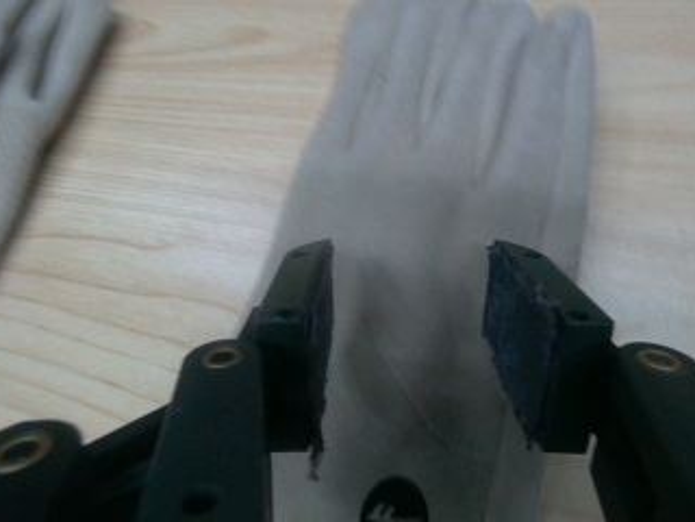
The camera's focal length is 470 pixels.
Is the spot at pixel (665, 233) less than 10 centimetres out from the lens?
no
How far does the camera sit from the spot at pixel (663, 368)? In cm, please. Digits only.
6.4
I'd like the distance from the camera to the spot at pixel (478, 114). In cm, please. Digits only.
14.6
Distance, the spot at pixel (478, 114) to the spot at pixel (365, 175)? In cm, please. Digits only.
4.0
Judging from the image, how far is the spot at pixel (663, 368) from the spot at pixel (509, 162)? In cm, please. Digits only.
8.6
Tell me how much more distant the spot at pixel (194, 162) is than the spot at pixel (509, 162). In cm, please. Digits only.
2.6
